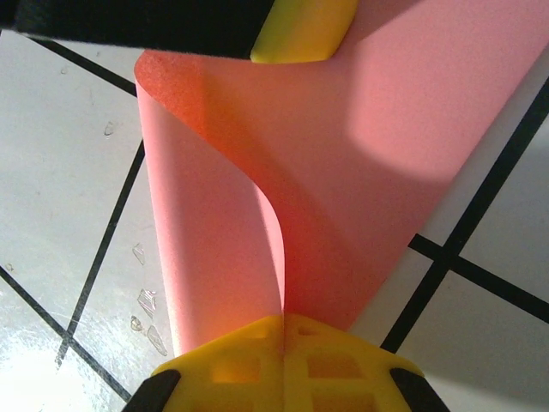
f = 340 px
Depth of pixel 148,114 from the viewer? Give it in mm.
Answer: 112
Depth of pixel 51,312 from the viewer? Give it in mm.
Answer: 139
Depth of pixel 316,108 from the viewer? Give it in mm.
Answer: 91
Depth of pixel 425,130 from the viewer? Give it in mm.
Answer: 82
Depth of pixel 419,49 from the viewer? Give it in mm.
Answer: 82
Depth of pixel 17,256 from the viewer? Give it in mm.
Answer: 147
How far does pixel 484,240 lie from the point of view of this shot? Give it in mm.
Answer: 79
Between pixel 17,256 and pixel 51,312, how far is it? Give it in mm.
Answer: 31
